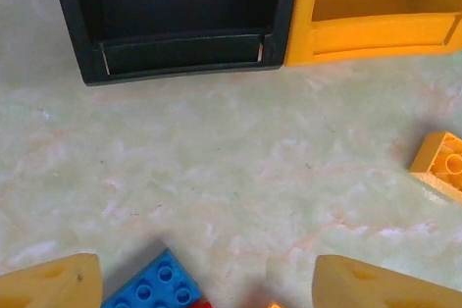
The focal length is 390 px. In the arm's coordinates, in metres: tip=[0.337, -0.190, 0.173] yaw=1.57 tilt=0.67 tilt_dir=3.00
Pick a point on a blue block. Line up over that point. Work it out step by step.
Blue block: at (147, 307)
Going straight down, the gripper lands at: (181, 210)
Offset right in the picture ≈ -0.020 m
Offset up in the picture ≈ -0.055 m
Picture right, in the arm's axes = (cos(yaw), sin(yaw)) = (cos(1.57), sin(1.57)) = (0.001, 1.000)
Picture up, in the arm's axes = (-sin(yaw), cos(yaw)) = (-1.000, 0.001)
Move = offset right × picture right + offset up × picture up = -0.020 × (0.001, 1.000) + (-0.055) × (-1.000, 0.001) = (0.055, -0.020) m
Goal = tip + move = (0.337, -0.190) + (0.055, -0.020) = (0.392, -0.210) m
Distance to move = √(0.055² + (-0.020)²) = 0.059 m
Lined up already (within 0.02 m)? 0.059 ≥ 0.02, so no
